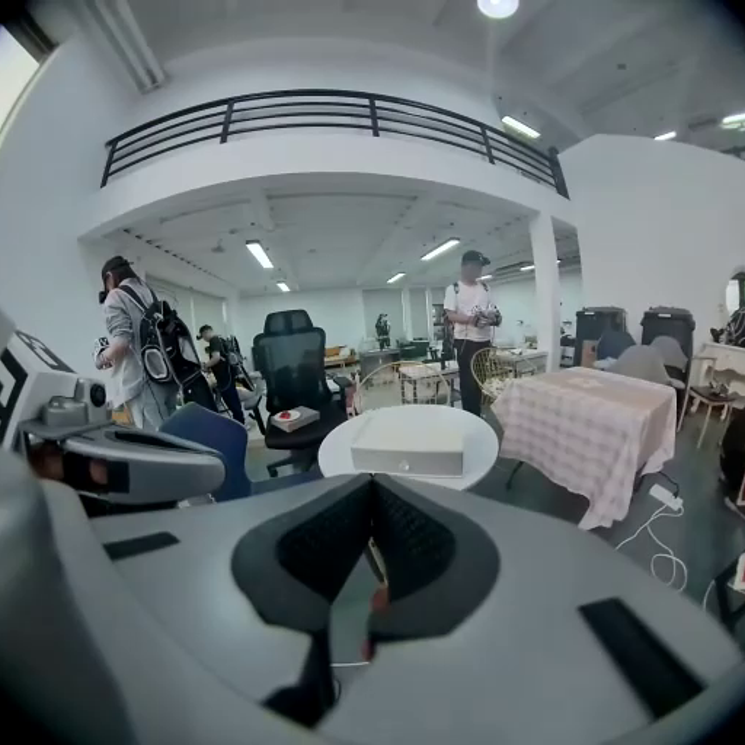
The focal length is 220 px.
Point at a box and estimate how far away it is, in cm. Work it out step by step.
Pixel: (397, 445)
Opposite edges: (354, 438), (463, 443)
Span in pixels = sqrt((463 - 354)**2 + (443 - 438)**2) = 109 px
Physical span ~ 23.4 cm
Distance from the camera = focal length * physical span / span in pixels = 220 * 23.4 / 109 = 47.2 cm
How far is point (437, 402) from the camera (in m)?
2.278
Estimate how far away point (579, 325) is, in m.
2.090
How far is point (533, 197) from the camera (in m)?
1.992
